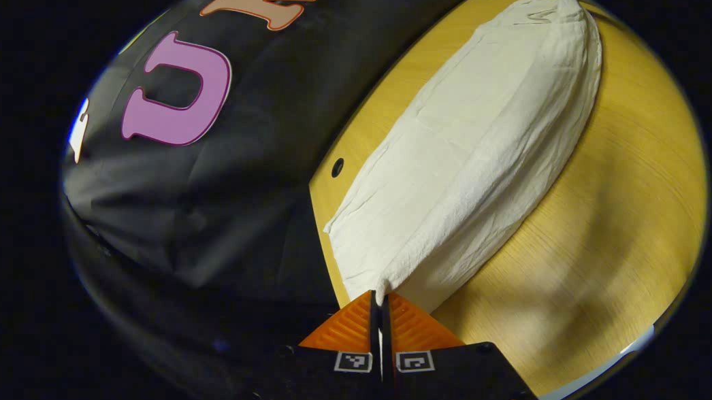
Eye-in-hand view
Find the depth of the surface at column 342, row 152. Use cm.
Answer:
55.3 centimetres.
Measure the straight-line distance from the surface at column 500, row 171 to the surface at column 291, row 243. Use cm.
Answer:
68.1 centimetres.
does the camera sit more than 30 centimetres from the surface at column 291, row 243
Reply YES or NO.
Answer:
YES.
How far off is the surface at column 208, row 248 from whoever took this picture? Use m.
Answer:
0.528 metres.
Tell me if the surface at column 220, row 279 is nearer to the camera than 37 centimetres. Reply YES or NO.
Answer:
NO.
